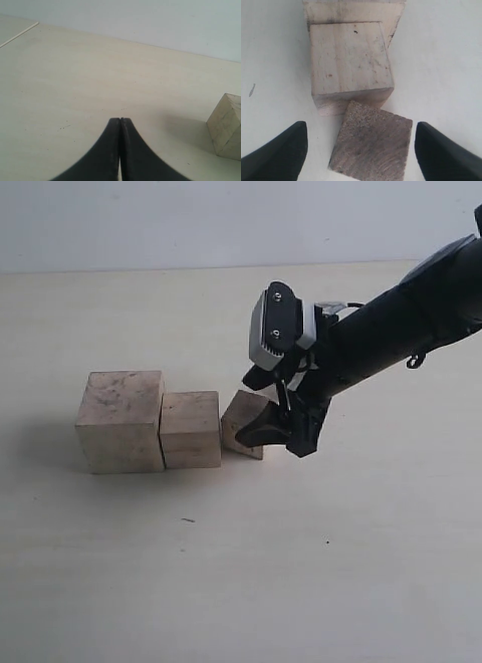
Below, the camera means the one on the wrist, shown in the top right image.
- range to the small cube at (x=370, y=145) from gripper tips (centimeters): 1.1
